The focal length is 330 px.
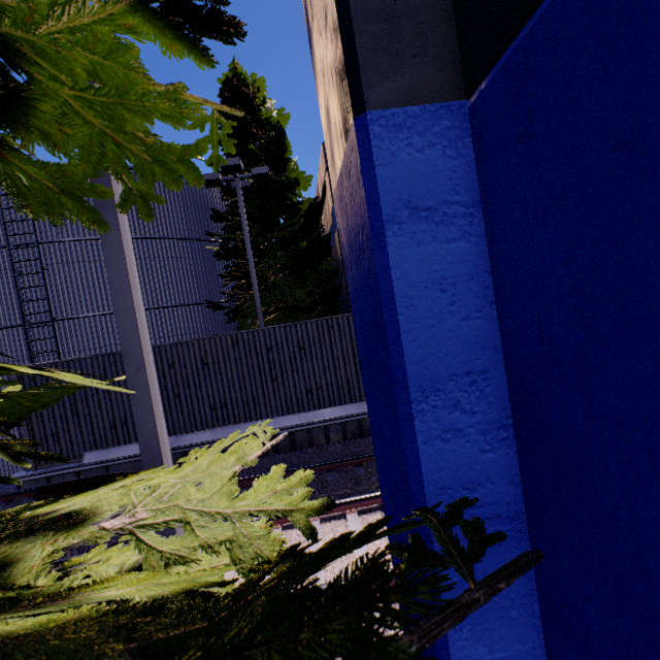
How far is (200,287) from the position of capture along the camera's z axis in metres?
15.9

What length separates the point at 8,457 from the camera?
106 inches

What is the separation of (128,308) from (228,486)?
69.5 inches

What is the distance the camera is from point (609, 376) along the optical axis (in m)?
0.98

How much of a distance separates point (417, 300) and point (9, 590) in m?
1.86

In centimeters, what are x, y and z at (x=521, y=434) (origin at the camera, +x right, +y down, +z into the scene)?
(84, 46, 145)

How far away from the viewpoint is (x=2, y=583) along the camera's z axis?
4.62 ft

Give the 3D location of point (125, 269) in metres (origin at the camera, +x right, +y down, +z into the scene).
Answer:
(-1.75, -0.52, 2.83)

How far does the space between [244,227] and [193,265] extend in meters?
4.93

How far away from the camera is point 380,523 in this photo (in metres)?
1.21

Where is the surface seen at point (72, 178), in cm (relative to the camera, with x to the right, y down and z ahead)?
(-149, -87, 191)

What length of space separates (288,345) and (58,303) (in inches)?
428

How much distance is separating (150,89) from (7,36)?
497 mm

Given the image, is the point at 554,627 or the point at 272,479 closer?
the point at 554,627

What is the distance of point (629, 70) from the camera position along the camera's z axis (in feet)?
2.59

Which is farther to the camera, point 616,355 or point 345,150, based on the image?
point 345,150

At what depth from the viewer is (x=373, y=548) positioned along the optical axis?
5.77 meters

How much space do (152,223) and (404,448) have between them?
16.4 meters

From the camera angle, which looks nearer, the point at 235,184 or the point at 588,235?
the point at 588,235

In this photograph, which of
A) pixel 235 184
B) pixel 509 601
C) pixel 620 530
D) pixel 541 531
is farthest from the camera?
pixel 235 184

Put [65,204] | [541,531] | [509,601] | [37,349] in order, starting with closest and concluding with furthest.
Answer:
[541,531] → [509,601] → [65,204] → [37,349]

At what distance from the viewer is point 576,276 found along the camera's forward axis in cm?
103

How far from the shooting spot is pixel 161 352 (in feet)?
27.8
